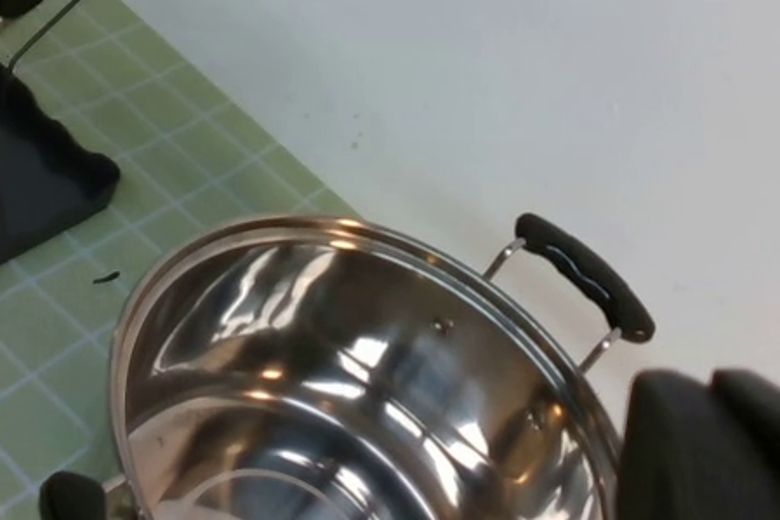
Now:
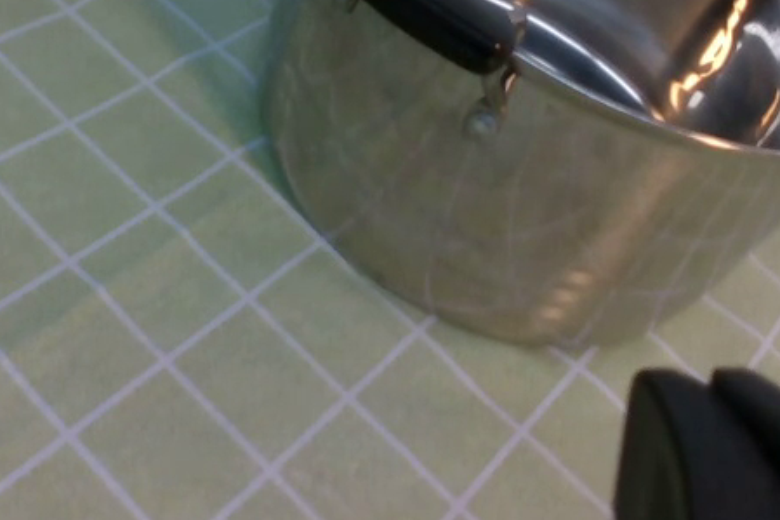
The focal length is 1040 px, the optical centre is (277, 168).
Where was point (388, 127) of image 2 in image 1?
out of view
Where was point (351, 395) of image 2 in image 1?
out of view
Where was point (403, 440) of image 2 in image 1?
out of view
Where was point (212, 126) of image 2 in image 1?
out of view
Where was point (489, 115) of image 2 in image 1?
out of view
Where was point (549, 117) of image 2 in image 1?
out of view
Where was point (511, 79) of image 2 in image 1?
out of view
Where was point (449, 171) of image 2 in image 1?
out of view
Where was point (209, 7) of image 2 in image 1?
[30, 441]
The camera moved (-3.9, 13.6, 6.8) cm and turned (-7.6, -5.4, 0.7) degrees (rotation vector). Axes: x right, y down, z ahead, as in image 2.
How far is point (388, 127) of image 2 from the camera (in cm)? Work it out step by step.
Match in image 1: out of view, so can't triangulate
Estimated depth ~ 33.4 cm
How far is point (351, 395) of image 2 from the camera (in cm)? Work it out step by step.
Match in image 1: out of view, so can't triangulate
Estimated depth ~ 35.2 cm
